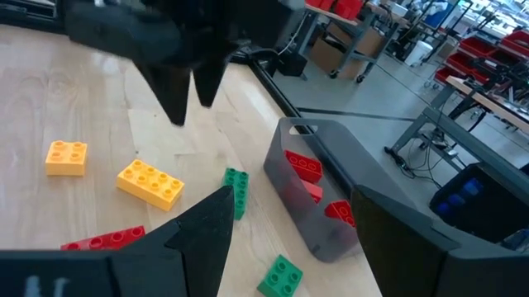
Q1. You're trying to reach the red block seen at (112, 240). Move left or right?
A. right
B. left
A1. B

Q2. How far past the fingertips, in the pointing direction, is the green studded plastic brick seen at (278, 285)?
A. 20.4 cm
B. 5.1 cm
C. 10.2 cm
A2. C

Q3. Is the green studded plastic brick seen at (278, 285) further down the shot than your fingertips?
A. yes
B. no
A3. A

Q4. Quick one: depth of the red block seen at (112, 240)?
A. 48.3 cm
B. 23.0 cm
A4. B

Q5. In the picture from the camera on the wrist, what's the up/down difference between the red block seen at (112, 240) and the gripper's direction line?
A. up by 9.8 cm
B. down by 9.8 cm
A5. B

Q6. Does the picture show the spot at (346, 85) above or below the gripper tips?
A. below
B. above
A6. B

